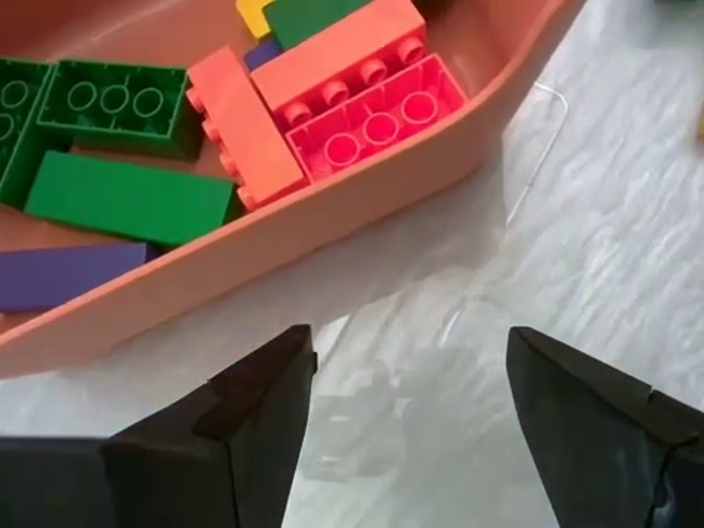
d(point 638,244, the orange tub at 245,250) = 14 centimetres.
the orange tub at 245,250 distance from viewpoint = 14 centimetres.
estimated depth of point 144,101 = 20 centimetres.
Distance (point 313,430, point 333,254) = 7 centimetres.
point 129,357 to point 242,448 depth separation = 13 centimetres.
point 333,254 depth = 19 centimetres.
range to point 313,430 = 18 centimetres.
